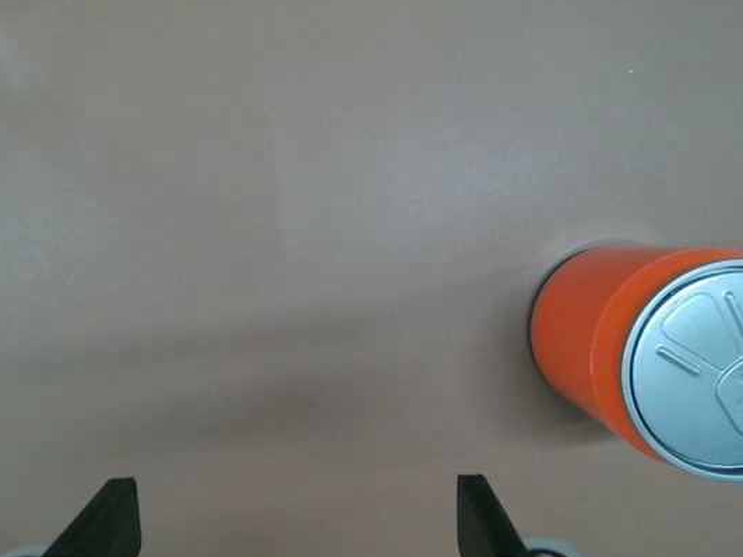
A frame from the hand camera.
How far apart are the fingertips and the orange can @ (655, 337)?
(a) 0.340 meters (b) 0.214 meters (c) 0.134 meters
a
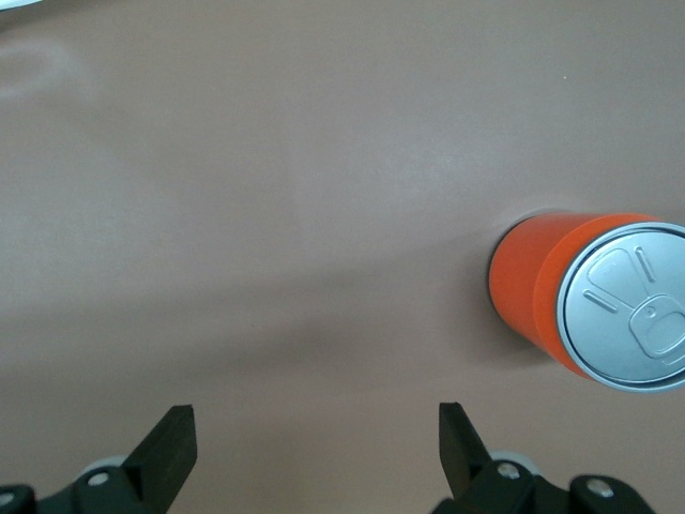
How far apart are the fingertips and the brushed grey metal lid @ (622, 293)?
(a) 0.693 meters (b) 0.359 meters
b
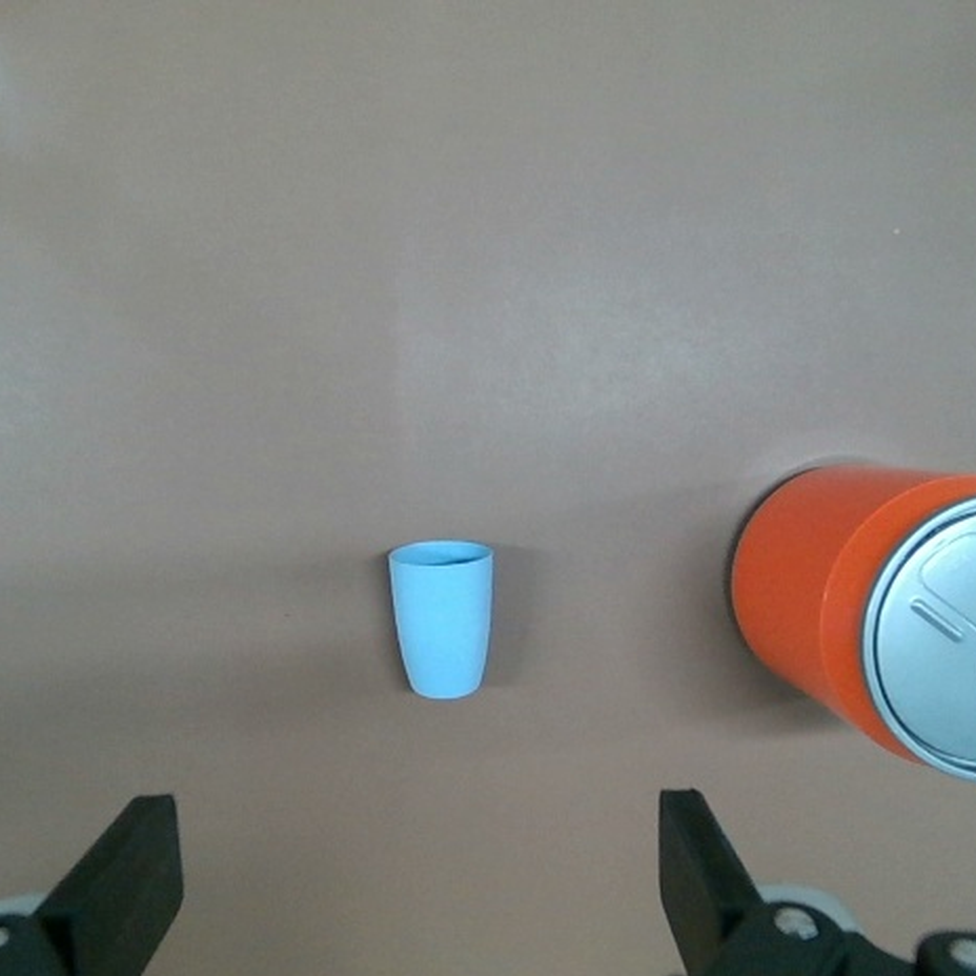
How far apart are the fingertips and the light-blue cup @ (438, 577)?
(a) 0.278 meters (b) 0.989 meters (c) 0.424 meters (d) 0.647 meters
c
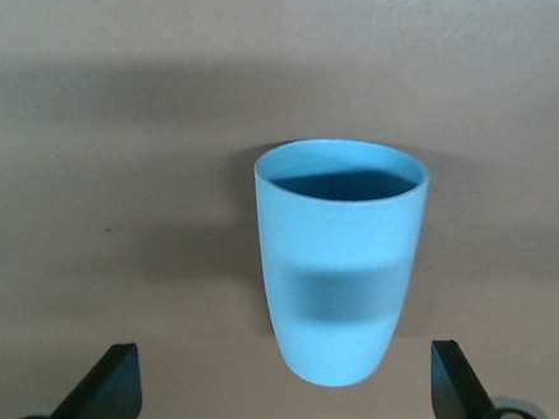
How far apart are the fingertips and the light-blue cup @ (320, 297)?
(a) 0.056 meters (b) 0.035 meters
a
